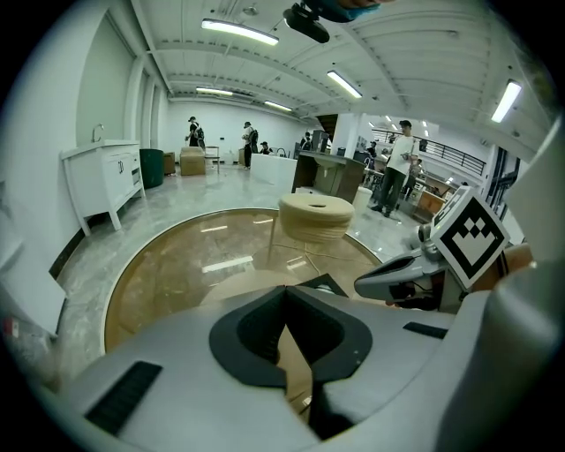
The range from the camera to pixel (349, 129) is 13.5 feet.
The range from the camera to pixel (336, 129) is 14.4 feet.
The range from the camera to pixel (220, 124) is 14.2 feet.
The range from the camera to pixel (195, 203) is 4.9 feet.
